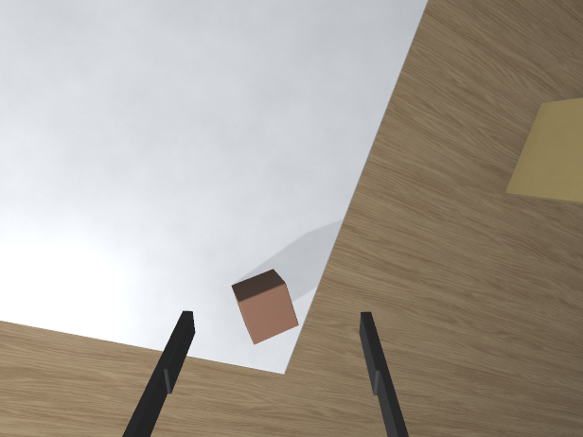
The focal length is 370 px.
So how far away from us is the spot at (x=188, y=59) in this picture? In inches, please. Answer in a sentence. The z-distance from the camera to the spot at (x=188, y=59) is 11.6 inches.
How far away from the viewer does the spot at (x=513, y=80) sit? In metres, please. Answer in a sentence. From the lens, the spot at (x=513, y=80) is about 1.477 metres away.
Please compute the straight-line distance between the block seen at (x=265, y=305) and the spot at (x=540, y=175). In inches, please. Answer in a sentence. Going straight from the block seen at (x=265, y=305) to the spot at (x=540, y=175) covers 59.5 inches.
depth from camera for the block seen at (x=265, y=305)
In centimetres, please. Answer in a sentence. From the lens, the block seen at (x=265, y=305) is about 30.4 centimetres away.
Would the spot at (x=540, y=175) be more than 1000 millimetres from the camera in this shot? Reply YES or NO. YES.
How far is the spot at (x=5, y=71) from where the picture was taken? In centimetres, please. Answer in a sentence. The camera is separated from the spot at (x=5, y=71) by 26.0 centimetres.
